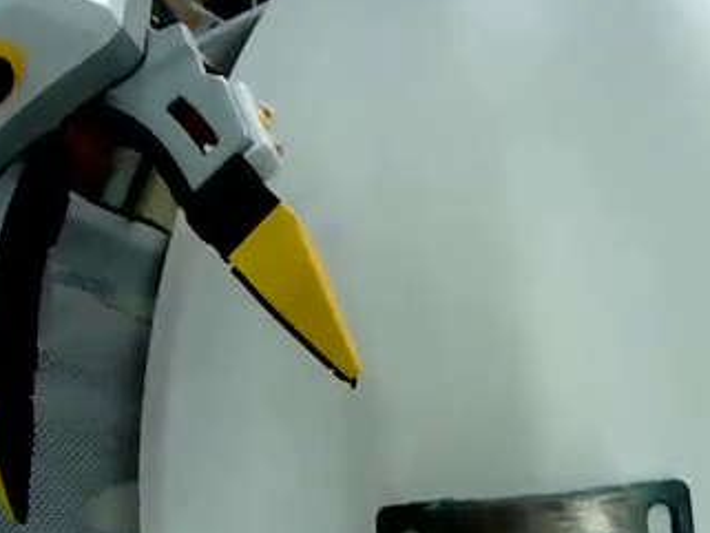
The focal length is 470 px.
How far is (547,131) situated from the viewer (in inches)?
10.35

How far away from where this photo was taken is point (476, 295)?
224 mm

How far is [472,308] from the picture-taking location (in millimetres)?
221

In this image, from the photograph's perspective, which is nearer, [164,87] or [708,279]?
[164,87]

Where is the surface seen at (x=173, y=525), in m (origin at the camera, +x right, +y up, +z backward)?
(-0.113, -0.134, -0.225)

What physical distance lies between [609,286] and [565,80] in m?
0.162

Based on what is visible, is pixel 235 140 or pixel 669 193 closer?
pixel 235 140

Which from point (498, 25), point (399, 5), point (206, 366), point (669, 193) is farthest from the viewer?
point (399, 5)

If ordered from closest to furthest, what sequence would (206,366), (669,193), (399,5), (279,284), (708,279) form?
(279,284) → (708,279) → (669,193) → (206,366) → (399,5)

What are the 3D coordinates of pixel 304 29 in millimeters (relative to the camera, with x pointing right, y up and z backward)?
(-65, 234, -424)

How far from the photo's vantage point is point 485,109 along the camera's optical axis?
28.8 cm

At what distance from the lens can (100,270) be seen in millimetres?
299

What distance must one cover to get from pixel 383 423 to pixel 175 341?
0.150 metres

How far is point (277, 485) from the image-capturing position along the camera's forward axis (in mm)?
213

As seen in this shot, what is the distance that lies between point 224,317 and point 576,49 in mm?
301

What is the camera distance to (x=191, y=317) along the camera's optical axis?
28.5 cm

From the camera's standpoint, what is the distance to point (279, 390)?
0.237m

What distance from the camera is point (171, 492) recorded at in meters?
0.235

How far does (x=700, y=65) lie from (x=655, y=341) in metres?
0.238

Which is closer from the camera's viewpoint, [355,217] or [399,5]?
[355,217]

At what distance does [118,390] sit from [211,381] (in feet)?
0.279

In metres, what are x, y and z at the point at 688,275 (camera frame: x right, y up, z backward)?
(0.163, 0.003, -0.191)

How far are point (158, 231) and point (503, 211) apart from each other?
9.65 inches
